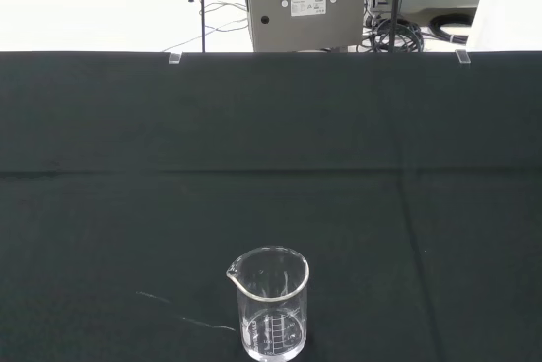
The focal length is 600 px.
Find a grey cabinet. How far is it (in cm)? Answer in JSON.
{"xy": [306, 3], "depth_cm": 221.1}
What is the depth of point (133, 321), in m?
0.612
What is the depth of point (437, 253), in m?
0.692
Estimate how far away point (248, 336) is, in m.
0.569
